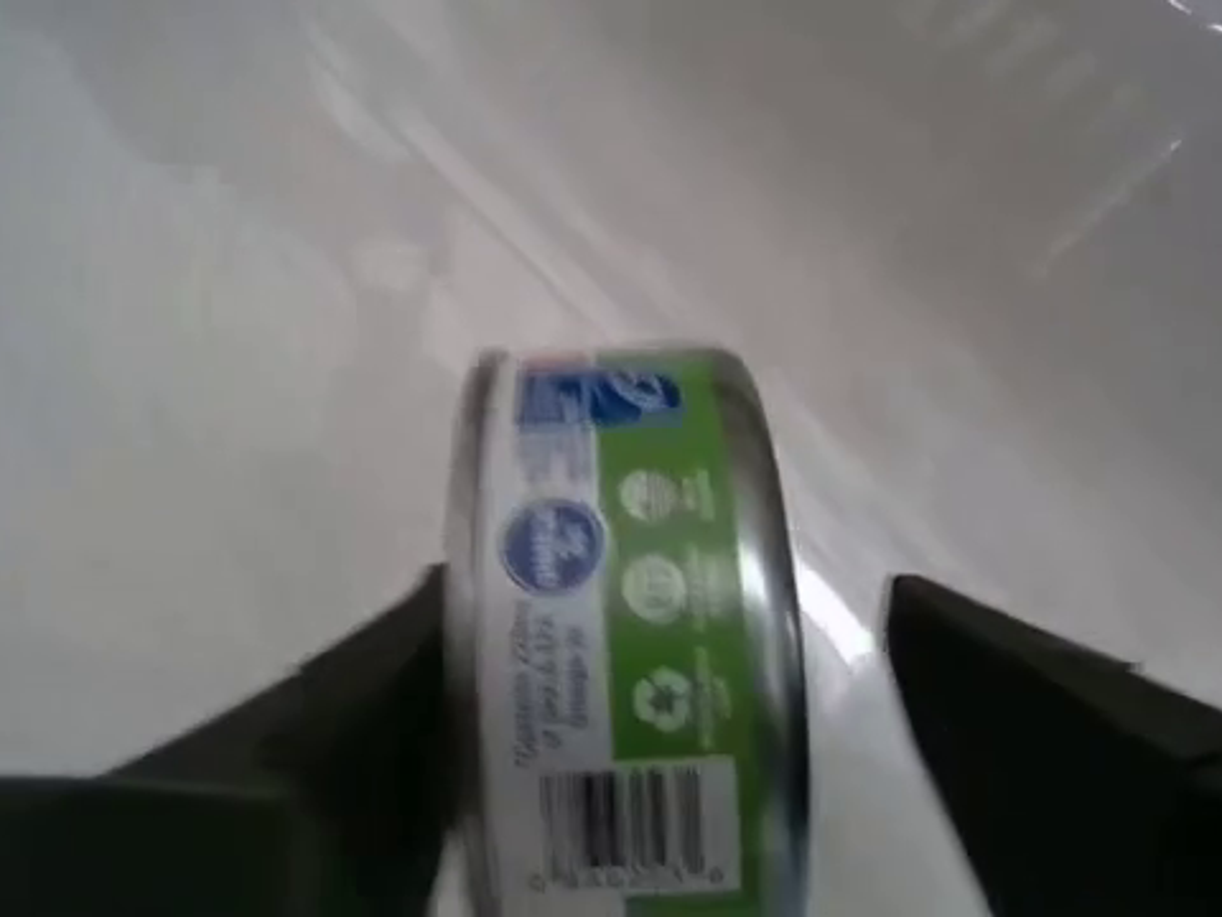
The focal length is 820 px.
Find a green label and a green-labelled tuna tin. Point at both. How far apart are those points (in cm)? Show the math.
Green label: pixel (688, 711), depth ≈ 6.8 cm
Green-labelled tuna tin: pixel (627, 661), depth ≈ 6.9 cm
Gap across the image ≈ 0.6 cm
Depth gap = 6.9 − 6.8 = 0.1 cm
Total distance = √(gap across the image² + depth gap²) = √(0.6² + 0.1²) = 0.6 cm
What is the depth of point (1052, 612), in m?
0.16
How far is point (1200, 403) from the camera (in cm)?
16.8
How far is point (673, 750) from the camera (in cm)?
6.7
